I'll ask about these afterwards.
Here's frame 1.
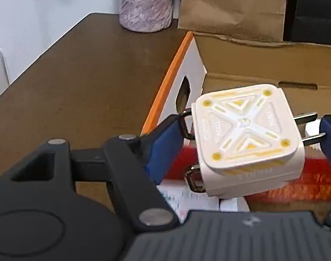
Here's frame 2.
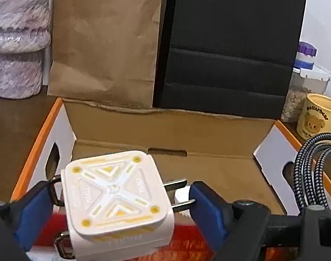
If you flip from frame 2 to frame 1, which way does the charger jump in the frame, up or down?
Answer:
Up
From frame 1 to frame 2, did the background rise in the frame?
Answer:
No
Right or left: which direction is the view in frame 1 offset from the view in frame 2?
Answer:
Left
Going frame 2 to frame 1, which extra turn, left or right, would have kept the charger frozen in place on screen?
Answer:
Right
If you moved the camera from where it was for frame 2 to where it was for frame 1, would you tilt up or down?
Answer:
Down
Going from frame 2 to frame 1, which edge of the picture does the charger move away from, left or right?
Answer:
Left
